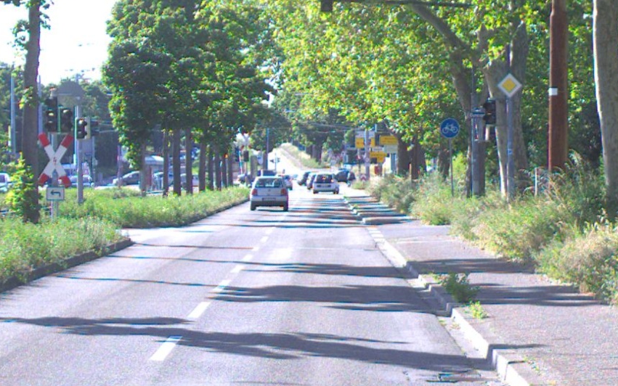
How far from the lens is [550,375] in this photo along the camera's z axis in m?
18.2

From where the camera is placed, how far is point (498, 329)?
23507mm

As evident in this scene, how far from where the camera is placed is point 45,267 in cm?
3586

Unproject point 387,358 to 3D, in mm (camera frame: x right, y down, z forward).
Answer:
(657, 1379, 20755)

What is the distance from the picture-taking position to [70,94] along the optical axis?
185 ft

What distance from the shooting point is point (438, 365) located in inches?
807

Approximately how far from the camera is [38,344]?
853 inches

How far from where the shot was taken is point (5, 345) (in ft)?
70.8

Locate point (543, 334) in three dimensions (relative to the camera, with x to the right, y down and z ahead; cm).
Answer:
(212, 128, 2244)

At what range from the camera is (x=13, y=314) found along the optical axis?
26621mm

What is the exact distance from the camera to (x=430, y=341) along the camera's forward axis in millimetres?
23175

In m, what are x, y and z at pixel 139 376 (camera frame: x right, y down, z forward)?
(-1.26, 1.35, 18.55)

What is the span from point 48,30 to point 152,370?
29752 mm
